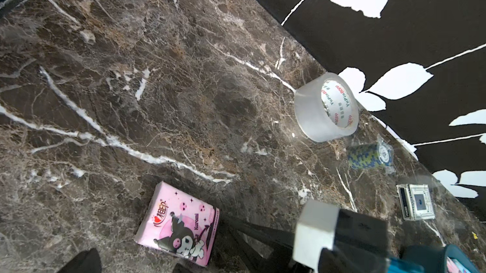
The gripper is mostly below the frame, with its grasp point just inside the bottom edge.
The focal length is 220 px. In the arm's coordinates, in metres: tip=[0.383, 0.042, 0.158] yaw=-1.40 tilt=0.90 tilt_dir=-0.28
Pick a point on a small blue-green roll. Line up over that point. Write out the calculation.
Small blue-green roll: at (367, 155)
Going straight down, the gripper lands at: (152, 237)
Gap right in the picture ≈ 0.345 m
Gap up in the picture ≈ 0.102 m
Picture right, in the arm's axes = (cos(yaw), sin(yaw)) = (cos(-1.40), sin(-1.40)) = (0.170, -0.985)
Picture up, in the arm's axes = (-sin(yaw), cos(yaw)) = (0.985, 0.170)
Move = gap right * picture right + gap up * picture up = 0.345 * (0.170, -0.985) + 0.102 * (0.985, 0.170) = (0.159, -0.322) m
Goal = tip + move = (0.383, 0.042) + (0.159, -0.322) = (0.542, -0.280) m
Distance to move = sqrt(0.159^2 + (-0.322)^2) = 0.359 m
Lined up before the move (within 0.02 m)? 0.359 >= 0.02, so no
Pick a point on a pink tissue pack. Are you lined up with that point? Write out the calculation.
Pink tissue pack: at (178, 226)
Going straight down, the gripper lands at: (152, 237)
Gap right in the picture ≈ 0.024 m
Gap up in the picture ≈ 0.008 m
Picture right, in the arm's axes = (cos(yaw), sin(yaw)) = (cos(-1.40), sin(-1.40)) = (0.170, -0.985)
Picture up, in the arm's axes = (-sin(yaw), cos(yaw)) = (0.985, 0.170)
Move = gap right * picture right + gap up * picture up = 0.024 * (0.170, -0.985) + 0.008 * (0.985, 0.170) = (0.012, -0.022) m
Goal = tip + move = (0.383, 0.042) + (0.012, -0.022) = (0.395, 0.020) m
Distance to move = sqrt(0.012^2 + (-0.022)^2) = 0.025 m
Lined up (within 0.02 m)? 0.025 >= 0.02, so no
